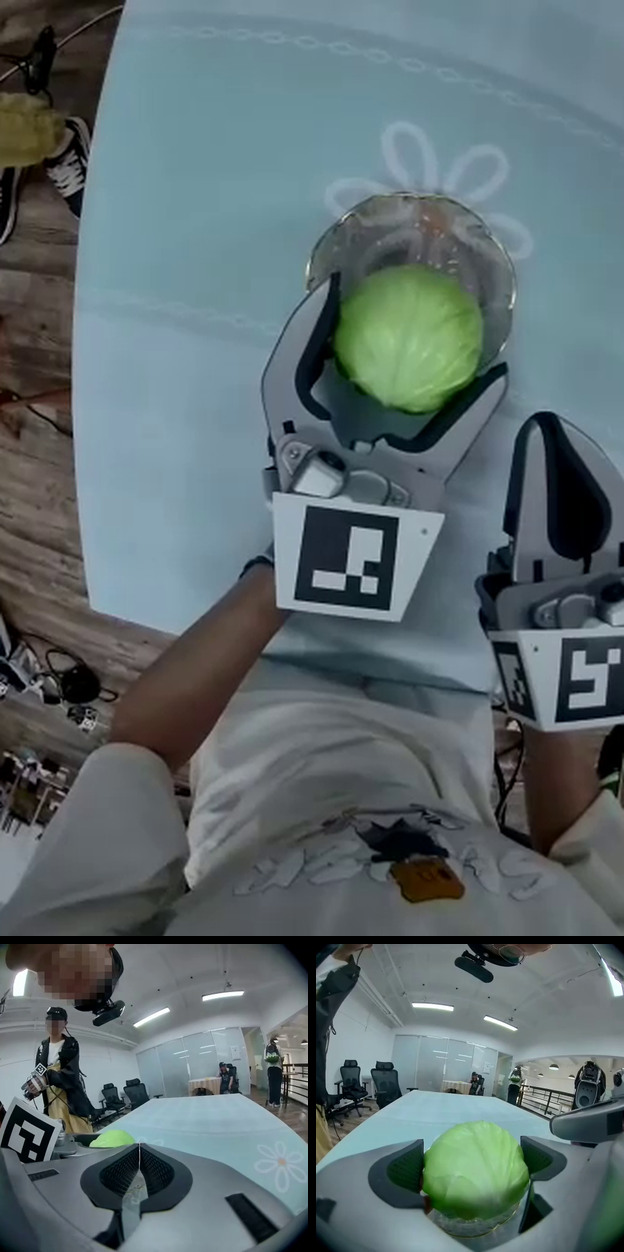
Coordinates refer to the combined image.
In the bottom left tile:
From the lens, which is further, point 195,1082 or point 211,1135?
point 195,1082

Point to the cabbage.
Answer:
(111, 1138)

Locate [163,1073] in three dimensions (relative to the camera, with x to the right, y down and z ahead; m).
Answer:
(0.366, -0.954, 3.443)

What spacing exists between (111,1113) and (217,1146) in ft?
9.740

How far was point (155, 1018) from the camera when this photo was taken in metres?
2.937

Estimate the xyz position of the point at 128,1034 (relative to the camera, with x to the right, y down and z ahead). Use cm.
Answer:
(-100.4, -267.3, 326.8)

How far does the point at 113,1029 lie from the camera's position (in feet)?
8.673

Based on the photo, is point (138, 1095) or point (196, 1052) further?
point (196, 1052)

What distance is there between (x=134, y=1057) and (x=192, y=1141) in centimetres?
411.4

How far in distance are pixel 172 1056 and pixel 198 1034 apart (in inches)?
46.17

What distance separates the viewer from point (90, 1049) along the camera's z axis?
2.132 m

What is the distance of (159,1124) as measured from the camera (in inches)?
16.03

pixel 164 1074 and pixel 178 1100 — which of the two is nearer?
pixel 178 1100

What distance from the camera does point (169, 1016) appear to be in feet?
8.972

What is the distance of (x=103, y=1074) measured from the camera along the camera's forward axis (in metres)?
2.511

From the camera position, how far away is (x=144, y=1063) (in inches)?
144.51

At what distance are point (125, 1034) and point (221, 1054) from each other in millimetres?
3587

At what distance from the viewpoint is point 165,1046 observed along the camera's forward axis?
124.37 inches
